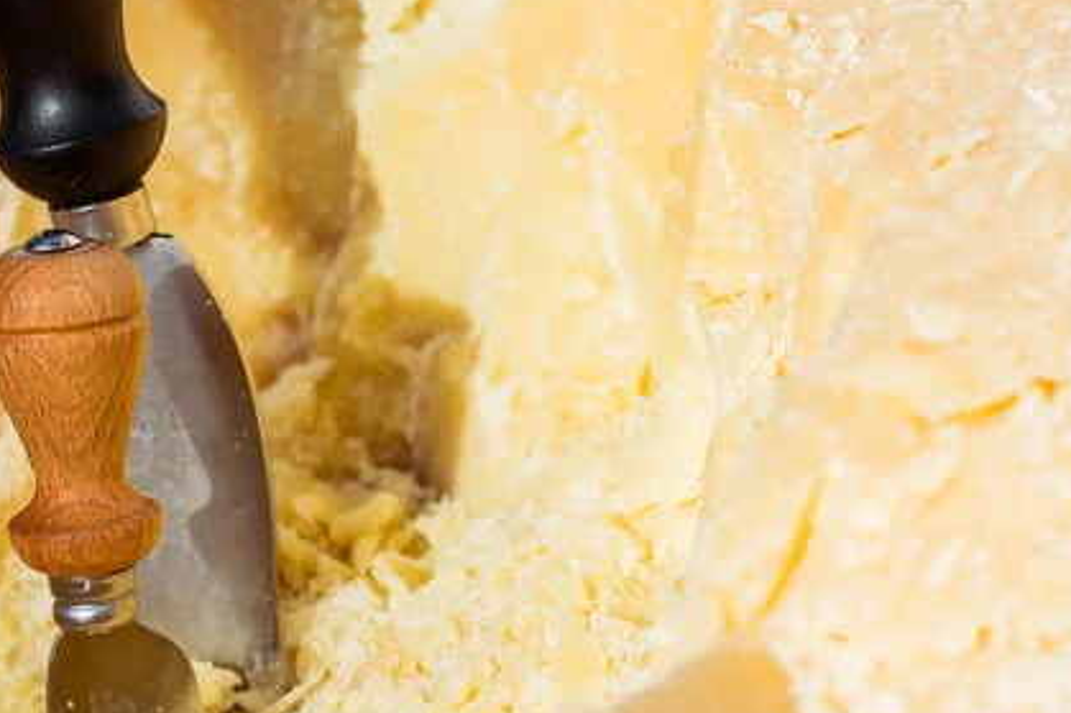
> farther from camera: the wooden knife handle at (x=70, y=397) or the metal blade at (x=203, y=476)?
metal blade
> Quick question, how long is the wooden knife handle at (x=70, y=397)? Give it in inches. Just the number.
2.7
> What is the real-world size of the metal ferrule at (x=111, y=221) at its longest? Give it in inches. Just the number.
0.9
